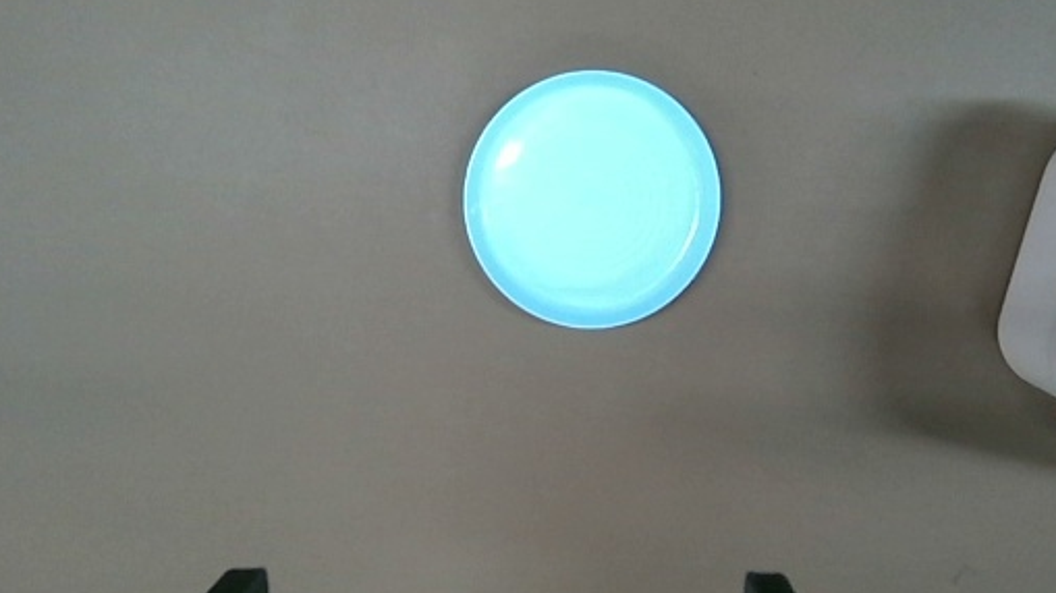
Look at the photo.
Teleop here, how wide is the light blue plate so I can set the jaws in millimeters?
Answer:
184 mm
